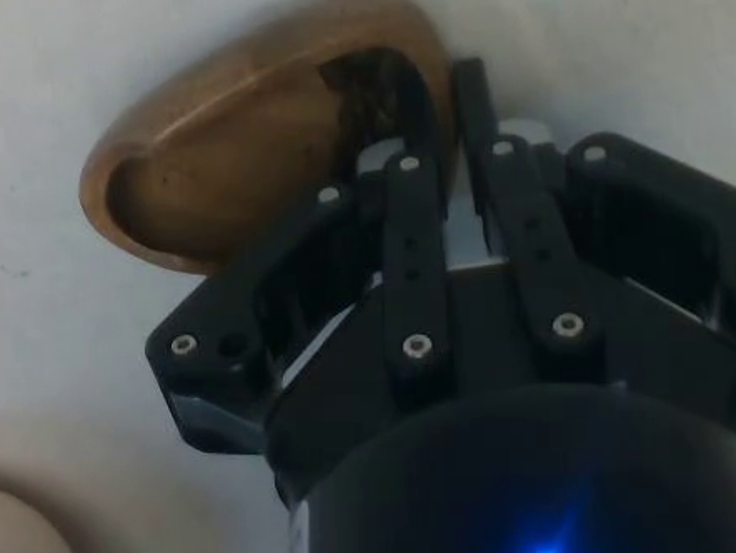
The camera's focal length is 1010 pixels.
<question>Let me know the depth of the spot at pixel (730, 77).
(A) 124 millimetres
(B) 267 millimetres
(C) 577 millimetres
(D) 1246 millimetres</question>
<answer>B</answer>
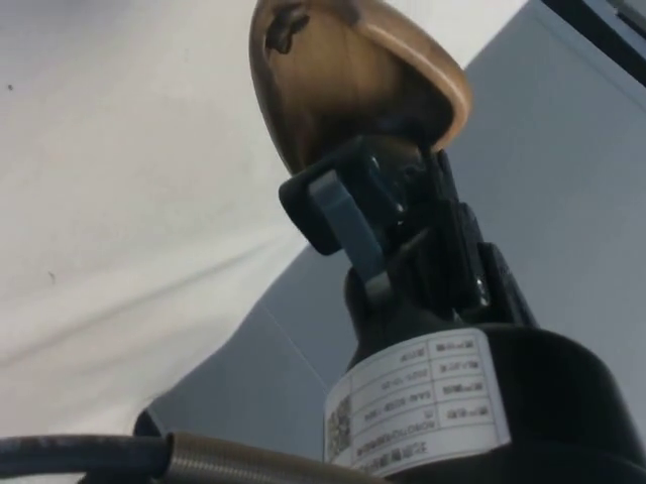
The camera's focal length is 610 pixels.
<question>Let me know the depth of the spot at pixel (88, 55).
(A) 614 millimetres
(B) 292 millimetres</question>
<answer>B</answer>
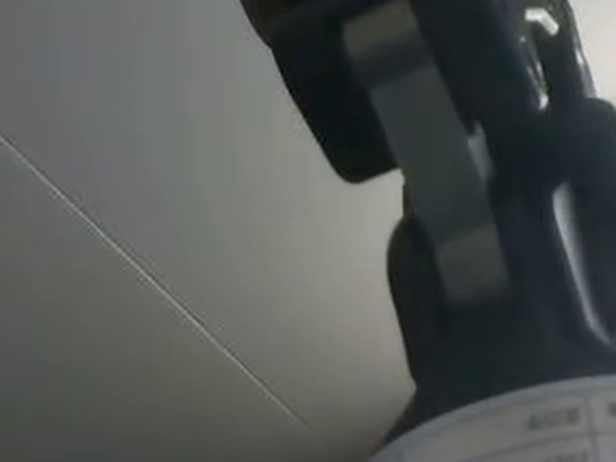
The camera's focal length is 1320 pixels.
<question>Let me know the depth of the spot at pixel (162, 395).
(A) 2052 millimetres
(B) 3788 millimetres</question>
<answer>A</answer>
